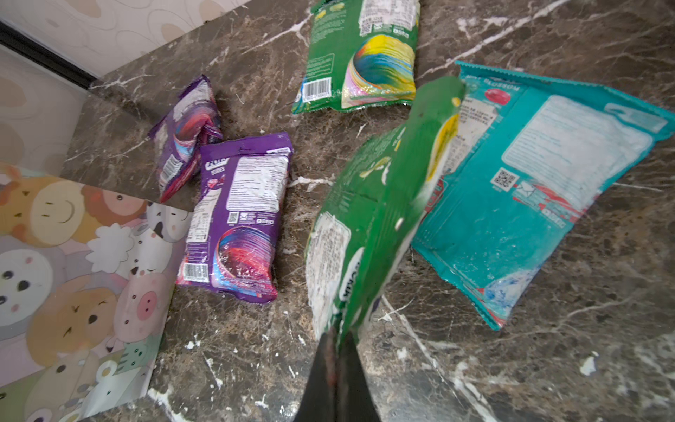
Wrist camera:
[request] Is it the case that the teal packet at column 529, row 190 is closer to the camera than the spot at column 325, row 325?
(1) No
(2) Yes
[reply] 1
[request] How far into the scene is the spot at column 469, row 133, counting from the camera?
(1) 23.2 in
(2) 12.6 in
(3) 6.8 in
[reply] 3
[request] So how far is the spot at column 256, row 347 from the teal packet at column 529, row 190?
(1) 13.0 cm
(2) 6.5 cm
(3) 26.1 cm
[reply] 3
